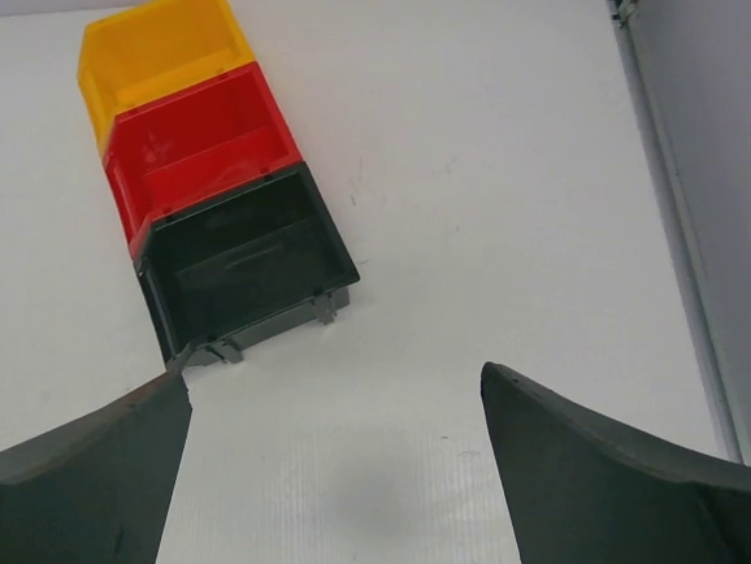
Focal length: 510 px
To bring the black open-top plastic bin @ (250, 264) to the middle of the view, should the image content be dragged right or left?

right

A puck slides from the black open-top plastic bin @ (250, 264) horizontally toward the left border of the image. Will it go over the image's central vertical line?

no

